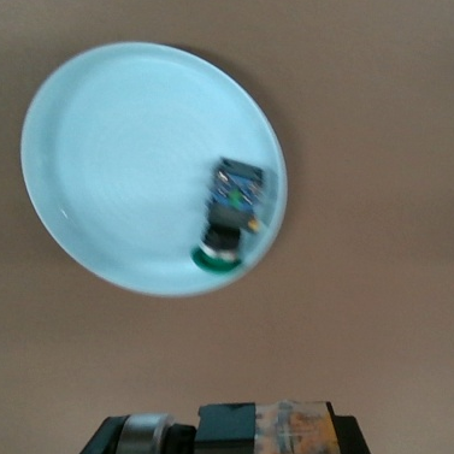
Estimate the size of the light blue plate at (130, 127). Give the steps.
Real span ≈ 18.7 cm
Edges: (55, 71), (251, 266)
Apparent span = √((251 − 55)² + (266 − 71)²) = 276 px
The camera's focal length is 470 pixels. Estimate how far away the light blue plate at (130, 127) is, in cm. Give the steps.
Depth = focal length × real span ÷ apparent span = 470 × 18.7 ÷ 276 = 31.8 cm
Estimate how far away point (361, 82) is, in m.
0.308
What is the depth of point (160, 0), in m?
0.290
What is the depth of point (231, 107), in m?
0.316
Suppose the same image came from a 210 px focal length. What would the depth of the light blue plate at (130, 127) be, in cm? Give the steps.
Depth = focal length × real span ÷ apparent span = 210 × 18.7 ÷ 276 = 14.2 cm
